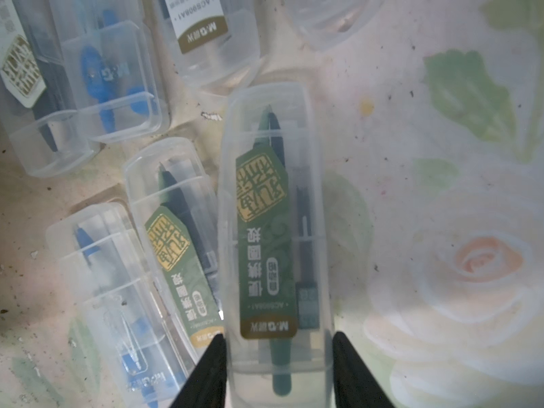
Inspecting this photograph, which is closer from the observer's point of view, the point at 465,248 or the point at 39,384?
the point at 465,248

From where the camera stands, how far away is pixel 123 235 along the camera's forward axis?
0.439 ft

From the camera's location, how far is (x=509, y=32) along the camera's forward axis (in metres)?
0.105

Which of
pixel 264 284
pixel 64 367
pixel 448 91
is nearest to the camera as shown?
pixel 264 284

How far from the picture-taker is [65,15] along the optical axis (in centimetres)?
11.7

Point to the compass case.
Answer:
(273, 219)

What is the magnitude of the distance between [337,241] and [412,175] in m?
0.049

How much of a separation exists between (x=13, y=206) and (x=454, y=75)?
0.269 m

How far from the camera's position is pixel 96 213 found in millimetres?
131

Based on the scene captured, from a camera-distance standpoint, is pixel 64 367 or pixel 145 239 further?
pixel 64 367

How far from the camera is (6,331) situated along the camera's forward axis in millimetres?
164

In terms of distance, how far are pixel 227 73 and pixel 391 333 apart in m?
0.155

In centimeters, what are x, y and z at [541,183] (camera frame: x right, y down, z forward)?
(12.9, -0.9, 10.9)

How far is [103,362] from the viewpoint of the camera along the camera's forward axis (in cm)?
15.6

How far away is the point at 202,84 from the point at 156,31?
0.037m

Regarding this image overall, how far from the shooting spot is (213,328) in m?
0.118

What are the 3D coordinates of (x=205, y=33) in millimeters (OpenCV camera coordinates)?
(-31, -73, 107)

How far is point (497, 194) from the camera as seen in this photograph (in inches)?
4.42
